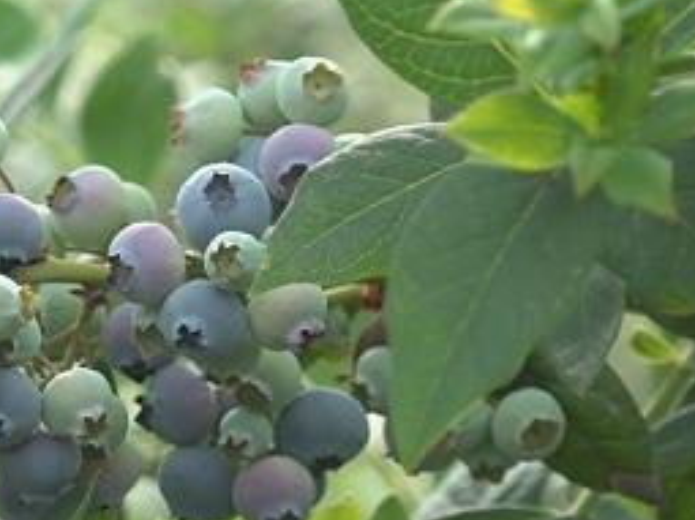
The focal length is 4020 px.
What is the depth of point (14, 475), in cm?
65.7
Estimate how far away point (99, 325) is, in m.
0.673
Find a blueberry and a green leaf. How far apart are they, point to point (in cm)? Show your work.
Blueberry: at (222, 202), depth ≈ 65.4 cm
Green leaf: at (478, 292), depth ≈ 58.1 cm
Gap in the image plane ≈ 3.6 cm
Depth gap = 65.4 − 58.1 = 7.3 cm
Total distance = √(gap in the image plane² + depth gap²) = √(3.6² + 7.3²) = 8.1 cm
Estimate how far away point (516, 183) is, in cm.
59.0
